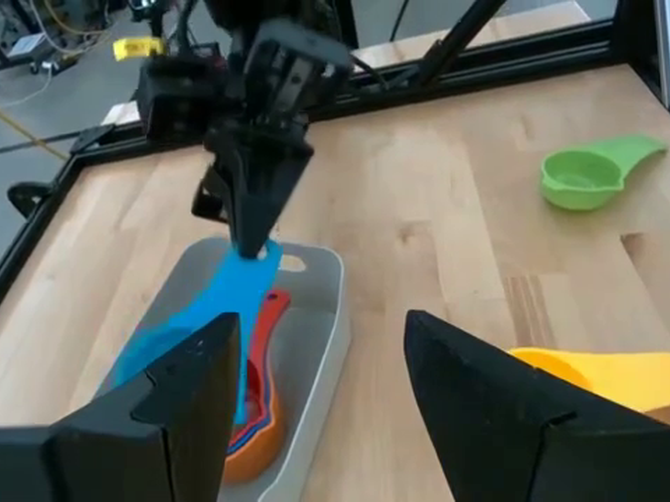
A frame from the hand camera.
<question>For which would a laser rangefinder at the camera measure a shorter light flight time: the yellow measuring cup seen at <651, 381> or the green measuring cup seen at <585, 169>?
A: the yellow measuring cup B: the green measuring cup</question>
<answer>A</answer>
<question>From the camera's view, to sweep the yellow measuring cup seen at <651, 381> away from the gripper, do you sweep to the right?
A: no B: yes</question>
<answer>B</answer>
<question>Would the green measuring cup seen at <585, 169> need a longer hook than the yellow measuring cup seen at <651, 381> to pull it in to the camera?
A: no B: yes</question>
<answer>B</answer>
